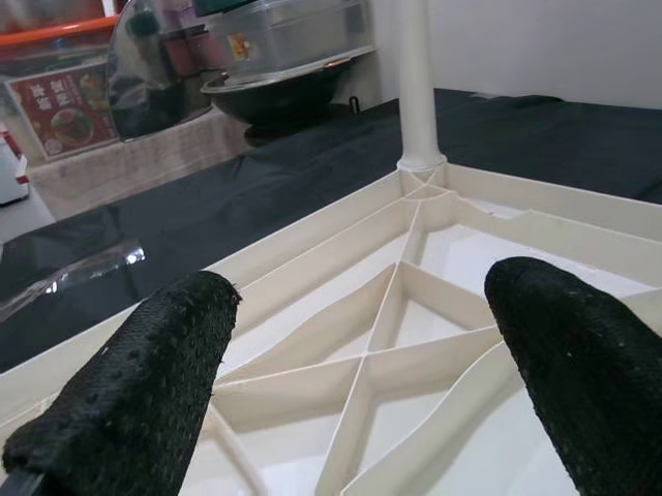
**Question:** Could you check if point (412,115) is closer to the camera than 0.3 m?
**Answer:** No.

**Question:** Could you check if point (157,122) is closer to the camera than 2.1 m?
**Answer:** Yes.

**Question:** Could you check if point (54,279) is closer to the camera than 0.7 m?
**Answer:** Yes.

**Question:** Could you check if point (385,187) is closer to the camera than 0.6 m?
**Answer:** Yes.

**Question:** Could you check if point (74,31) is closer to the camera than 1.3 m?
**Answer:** Yes.

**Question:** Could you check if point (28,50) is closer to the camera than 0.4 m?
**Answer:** No.

